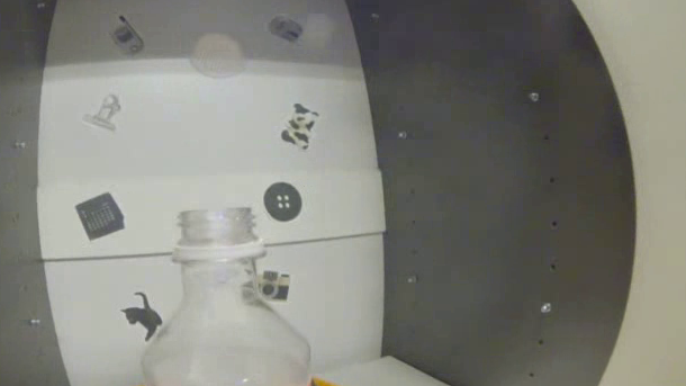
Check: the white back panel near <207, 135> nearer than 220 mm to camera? no
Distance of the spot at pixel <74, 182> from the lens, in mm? 273 mm
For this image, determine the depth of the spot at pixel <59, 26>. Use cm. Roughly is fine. 27 cm
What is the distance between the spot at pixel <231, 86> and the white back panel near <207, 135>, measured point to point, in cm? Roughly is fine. 7 cm
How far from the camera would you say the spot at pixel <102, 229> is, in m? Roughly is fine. 0.28 m
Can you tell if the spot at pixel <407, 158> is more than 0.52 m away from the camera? no
